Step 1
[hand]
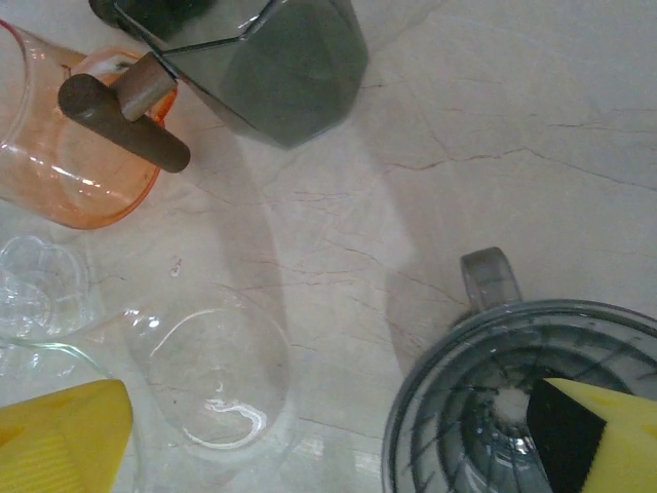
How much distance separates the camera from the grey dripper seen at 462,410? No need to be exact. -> Somewhere near 17 centimeters.
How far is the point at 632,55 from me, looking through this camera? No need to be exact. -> Close to 19 centimeters.
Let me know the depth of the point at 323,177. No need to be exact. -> Somewhere near 23 centimeters.
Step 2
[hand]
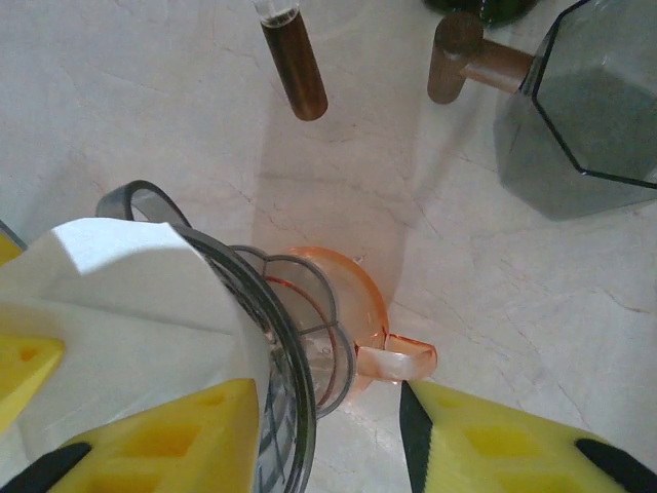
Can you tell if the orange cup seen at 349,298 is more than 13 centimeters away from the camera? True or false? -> true
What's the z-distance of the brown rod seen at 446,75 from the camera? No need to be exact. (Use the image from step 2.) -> Estimated at 18 centimeters.
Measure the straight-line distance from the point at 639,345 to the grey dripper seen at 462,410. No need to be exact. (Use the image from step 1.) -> Just about 7 centimeters.
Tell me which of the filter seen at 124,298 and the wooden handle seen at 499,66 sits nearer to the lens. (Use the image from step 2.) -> The filter.
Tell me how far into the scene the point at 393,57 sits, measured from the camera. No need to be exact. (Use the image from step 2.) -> Somewhere near 26 centimeters.
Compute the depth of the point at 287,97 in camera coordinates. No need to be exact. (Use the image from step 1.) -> I'd estimate 18 centimeters.
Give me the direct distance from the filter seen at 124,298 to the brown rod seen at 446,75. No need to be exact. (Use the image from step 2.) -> 16 centimeters
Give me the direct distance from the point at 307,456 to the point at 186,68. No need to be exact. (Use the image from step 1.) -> Straight line: 19 centimeters.
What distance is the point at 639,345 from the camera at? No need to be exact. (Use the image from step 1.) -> Depth: 12 centimeters.
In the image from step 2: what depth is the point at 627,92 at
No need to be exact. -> Approximately 23 centimeters.
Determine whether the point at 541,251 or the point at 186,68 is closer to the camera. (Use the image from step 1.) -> That would be the point at 186,68.
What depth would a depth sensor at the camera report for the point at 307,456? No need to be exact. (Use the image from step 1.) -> 21 centimeters, roughly.
